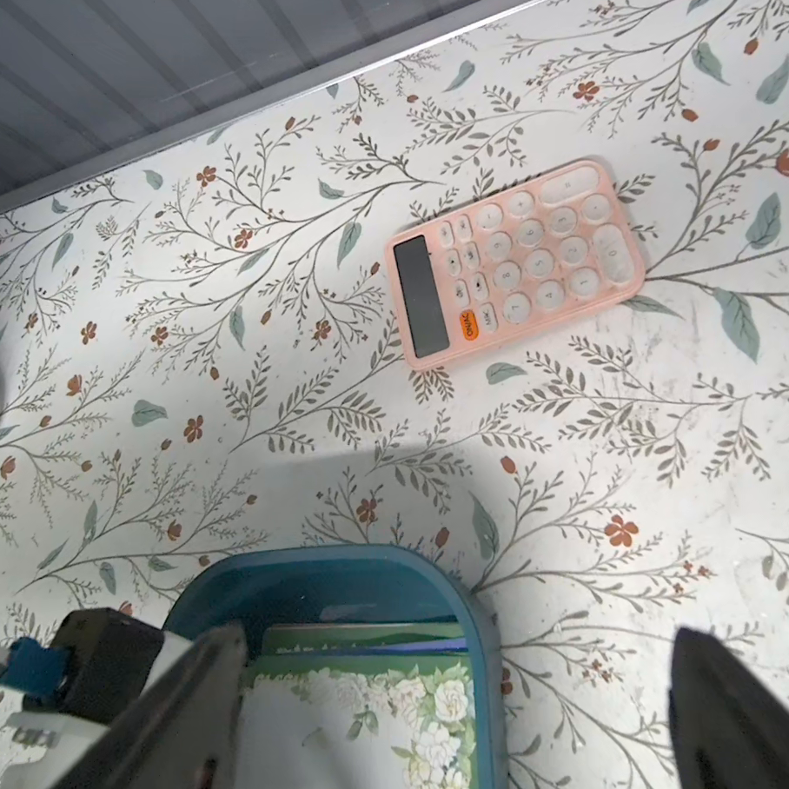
Judging by the image, how wide do you think the pinkish calculator is? (in cm)
8.7 cm
What's the biggest dimension of the pinkish calculator? (in cm)
14.2 cm
